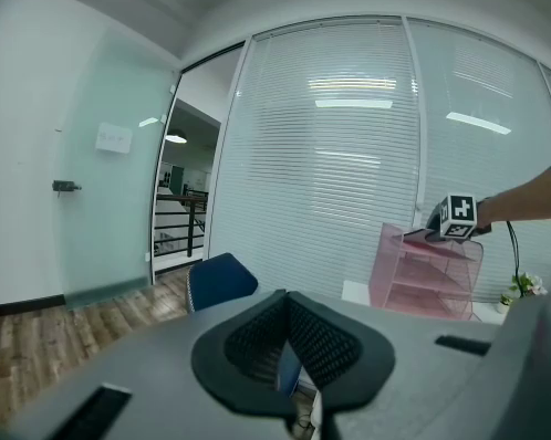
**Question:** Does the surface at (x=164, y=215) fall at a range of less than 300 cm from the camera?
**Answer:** yes

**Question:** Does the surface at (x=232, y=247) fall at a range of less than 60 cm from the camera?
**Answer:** no

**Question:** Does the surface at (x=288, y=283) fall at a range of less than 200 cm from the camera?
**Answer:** yes

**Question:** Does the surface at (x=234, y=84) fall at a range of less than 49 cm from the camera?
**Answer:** no

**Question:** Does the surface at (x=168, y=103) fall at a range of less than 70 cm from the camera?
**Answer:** no

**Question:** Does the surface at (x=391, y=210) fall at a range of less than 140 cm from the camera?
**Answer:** yes

